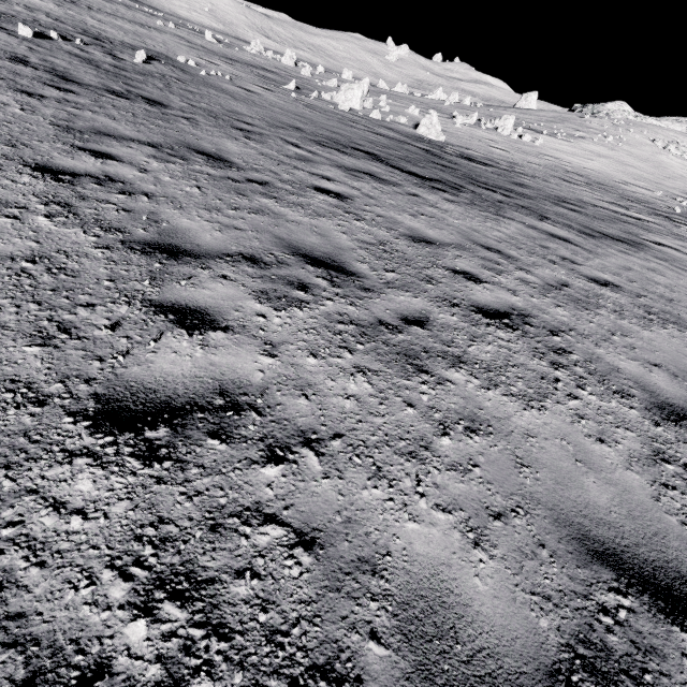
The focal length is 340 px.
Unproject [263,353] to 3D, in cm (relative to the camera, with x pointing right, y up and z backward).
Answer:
(-65, -8, -279)

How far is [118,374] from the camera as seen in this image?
2.27 meters

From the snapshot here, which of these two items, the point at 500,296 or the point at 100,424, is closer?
the point at 100,424

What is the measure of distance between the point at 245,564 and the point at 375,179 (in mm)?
8791

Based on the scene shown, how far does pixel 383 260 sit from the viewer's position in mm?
4910

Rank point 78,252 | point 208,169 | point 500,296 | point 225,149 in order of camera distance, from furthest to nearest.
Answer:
point 225,149 > point 208,169 > point 500,296 > point 78,252

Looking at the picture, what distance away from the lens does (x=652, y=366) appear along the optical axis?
4.61 metres

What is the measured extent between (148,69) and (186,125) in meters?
7.37

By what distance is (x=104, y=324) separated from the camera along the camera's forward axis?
2.57 meters

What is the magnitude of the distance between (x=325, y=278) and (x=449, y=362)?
170cm

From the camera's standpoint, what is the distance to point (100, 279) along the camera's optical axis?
9.68ft

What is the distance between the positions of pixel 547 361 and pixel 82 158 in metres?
6.70

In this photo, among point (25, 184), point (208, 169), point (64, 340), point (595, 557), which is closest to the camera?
point (595, 557)

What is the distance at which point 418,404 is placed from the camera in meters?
2.82

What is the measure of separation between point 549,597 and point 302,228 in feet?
15.5

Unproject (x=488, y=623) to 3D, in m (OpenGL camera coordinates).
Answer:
(0.73, -1.41, -1.74)

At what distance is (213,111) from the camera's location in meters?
9.74

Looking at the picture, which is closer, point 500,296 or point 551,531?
point 551,531

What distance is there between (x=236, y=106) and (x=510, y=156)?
19.6m

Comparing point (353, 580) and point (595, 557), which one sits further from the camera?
point (595, 557)

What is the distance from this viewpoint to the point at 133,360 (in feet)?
7.86

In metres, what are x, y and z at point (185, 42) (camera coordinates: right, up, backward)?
(-11.32, 21.53, -24.56)

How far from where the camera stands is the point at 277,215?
5.13 meters
